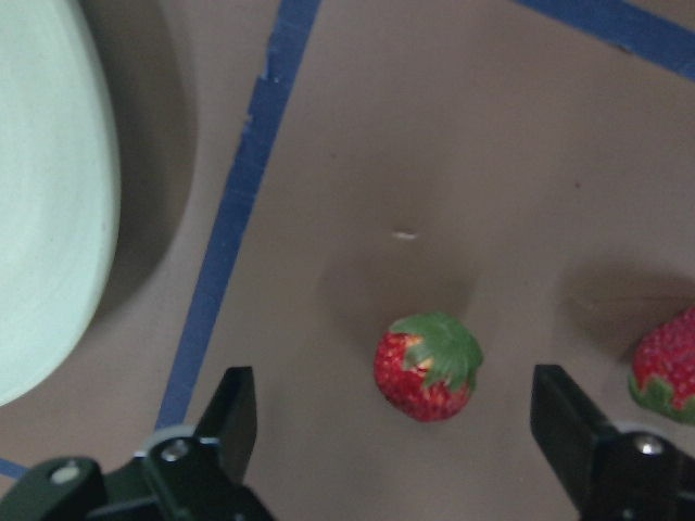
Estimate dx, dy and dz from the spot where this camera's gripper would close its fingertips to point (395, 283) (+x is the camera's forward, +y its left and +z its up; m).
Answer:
(0.001, -0.001, 0.031)

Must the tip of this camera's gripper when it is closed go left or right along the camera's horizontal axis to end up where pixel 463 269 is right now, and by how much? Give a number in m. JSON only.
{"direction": "right", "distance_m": 0.021}

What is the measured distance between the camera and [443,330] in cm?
14.8

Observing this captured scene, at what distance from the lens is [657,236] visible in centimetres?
14.5

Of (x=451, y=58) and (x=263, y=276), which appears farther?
(x=263, y=276)

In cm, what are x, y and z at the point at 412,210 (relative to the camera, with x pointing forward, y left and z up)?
(15.0, -1.6, 1.4)

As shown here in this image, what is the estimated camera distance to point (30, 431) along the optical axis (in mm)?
203

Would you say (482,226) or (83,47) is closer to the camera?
(83,47)

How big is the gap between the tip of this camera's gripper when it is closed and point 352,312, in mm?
26

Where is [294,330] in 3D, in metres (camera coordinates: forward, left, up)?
(0.171, 0.021, -0.024)

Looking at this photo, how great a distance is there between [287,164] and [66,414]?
0.449ft

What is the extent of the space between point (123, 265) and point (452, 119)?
0.372 ft

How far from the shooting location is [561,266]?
15.2cm

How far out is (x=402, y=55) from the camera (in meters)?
0.133

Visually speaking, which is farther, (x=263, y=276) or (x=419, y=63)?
(x=263, y=276)

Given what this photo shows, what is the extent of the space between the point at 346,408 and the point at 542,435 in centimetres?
7.1

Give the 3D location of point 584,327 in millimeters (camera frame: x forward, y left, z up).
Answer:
(160, -72, -22)

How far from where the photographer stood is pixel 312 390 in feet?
0.592

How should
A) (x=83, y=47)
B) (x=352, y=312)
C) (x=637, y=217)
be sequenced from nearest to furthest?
(x=83, y=47)
(x=637, y=217)
(x=352, y=312)

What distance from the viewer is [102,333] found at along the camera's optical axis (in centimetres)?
17.9

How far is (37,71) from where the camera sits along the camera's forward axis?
0.134 metres

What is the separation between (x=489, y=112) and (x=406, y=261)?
1.94 inches

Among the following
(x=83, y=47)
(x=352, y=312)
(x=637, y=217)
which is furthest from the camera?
(x=352, y=312)

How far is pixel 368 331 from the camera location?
0.553ft

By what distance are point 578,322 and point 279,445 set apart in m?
0.116

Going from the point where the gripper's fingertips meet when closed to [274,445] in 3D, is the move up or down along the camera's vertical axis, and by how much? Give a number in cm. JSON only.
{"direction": "down", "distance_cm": 3.2}
